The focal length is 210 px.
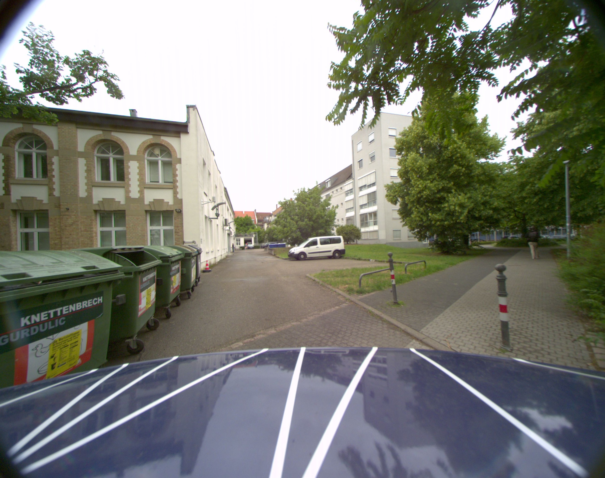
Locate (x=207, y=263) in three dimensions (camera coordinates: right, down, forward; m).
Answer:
(-6.04, 1.37, 13.36)

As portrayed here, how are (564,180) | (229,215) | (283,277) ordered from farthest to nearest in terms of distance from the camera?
(229,215)
(283,277)
(564,180)

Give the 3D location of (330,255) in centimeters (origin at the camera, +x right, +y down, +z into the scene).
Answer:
(225, 116, 1777)

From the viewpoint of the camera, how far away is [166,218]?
11.5 m

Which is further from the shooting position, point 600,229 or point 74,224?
point 74,224

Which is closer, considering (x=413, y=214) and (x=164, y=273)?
(x=164, y=273)

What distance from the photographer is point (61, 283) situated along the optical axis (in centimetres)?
192

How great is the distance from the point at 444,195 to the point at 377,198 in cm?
1834

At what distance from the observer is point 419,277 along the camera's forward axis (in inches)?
307

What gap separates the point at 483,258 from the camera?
1386 centimetres

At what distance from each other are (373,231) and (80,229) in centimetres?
3206

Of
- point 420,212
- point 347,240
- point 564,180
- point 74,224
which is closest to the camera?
point 564,180

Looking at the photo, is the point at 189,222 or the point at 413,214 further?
the point at 413,214

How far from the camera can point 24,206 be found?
9338 mm

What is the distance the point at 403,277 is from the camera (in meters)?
7.70

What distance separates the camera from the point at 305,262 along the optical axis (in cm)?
1633

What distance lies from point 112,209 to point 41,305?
11431 mm

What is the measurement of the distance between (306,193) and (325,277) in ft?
68.2

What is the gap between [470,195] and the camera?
1422 cm

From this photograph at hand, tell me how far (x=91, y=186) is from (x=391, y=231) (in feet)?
103

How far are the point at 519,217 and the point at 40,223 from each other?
132ft

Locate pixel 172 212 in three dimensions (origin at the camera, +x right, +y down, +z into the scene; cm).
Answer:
(-677, -151, 1095)

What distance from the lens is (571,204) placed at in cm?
1311
